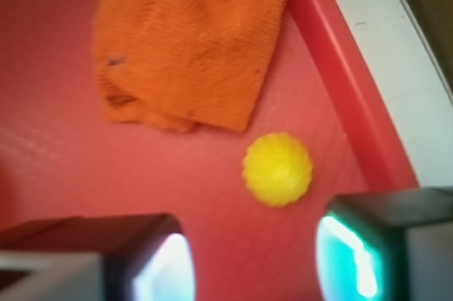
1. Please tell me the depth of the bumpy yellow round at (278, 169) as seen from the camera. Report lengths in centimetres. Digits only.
12.2
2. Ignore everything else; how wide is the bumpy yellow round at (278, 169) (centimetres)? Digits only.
3.3
